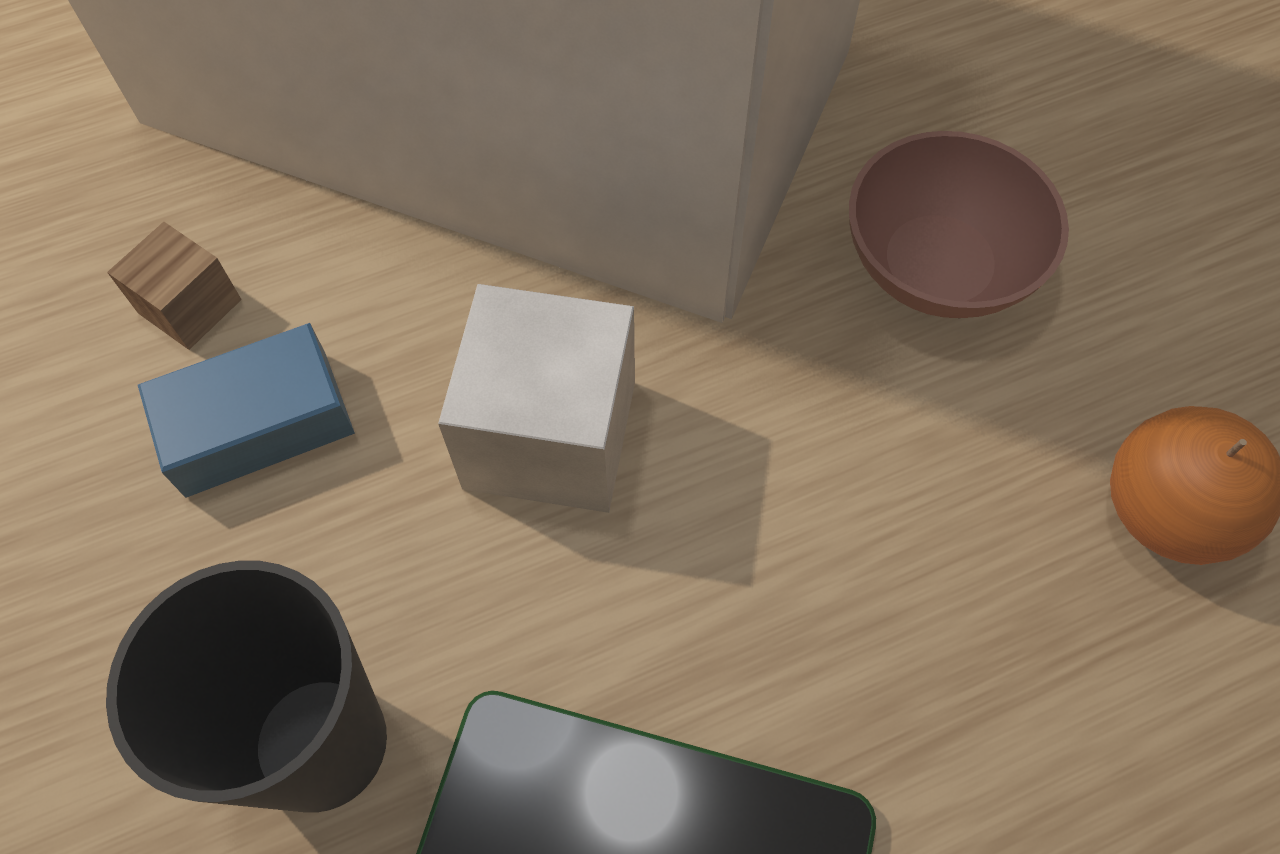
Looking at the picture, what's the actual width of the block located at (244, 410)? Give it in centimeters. 4.9
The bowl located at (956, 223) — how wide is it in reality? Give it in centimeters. 9.2
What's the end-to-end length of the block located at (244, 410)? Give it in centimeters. 7.4
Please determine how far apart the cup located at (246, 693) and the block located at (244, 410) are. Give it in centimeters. 11.4
